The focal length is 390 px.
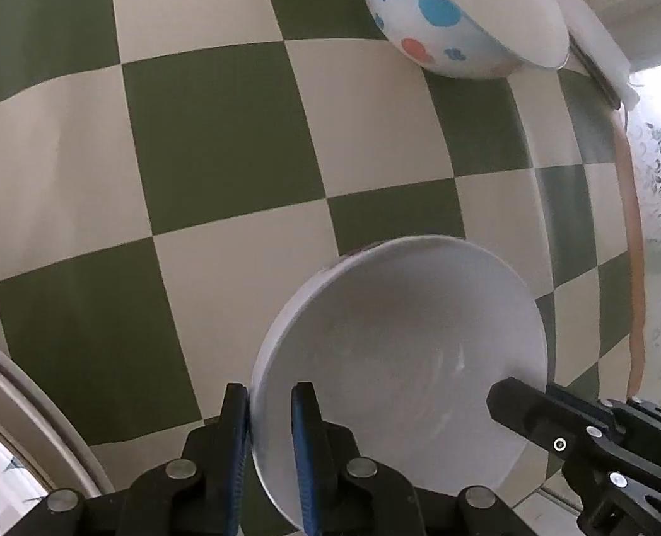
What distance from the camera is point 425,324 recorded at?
0.511 ft

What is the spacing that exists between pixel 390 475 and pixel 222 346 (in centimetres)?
9.5

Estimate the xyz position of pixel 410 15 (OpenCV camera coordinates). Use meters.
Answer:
(0.039, -0.109, 0.140)

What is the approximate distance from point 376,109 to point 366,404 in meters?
0.133

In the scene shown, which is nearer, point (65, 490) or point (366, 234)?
point (65, 490)

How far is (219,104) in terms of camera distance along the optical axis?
0.147m

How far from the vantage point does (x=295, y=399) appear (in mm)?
103

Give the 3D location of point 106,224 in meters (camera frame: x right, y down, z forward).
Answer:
(-0.085, -0.018, 0.131)

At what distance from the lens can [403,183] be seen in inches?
7.13

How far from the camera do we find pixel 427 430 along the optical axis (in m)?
0.157

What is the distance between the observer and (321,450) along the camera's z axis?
0.081m

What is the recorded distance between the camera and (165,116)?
139 millimetres

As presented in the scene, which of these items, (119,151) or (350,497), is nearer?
(350,497)

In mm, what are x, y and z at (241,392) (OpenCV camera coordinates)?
(-24, 35, 104)

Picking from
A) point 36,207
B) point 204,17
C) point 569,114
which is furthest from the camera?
point 569,114

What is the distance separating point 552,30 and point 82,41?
0.229 meters

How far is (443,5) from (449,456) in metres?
0.183

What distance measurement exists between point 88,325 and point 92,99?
0.094 meters

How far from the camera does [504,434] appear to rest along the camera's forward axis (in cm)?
14.0

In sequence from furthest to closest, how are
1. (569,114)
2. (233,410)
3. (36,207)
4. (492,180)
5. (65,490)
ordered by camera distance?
(569,114) → (492,180) → (36,207) → (233,410) → (65,490)

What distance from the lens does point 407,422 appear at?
0.514 feet

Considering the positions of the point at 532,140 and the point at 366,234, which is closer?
the point at 366,234

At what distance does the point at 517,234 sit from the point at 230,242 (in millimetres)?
165
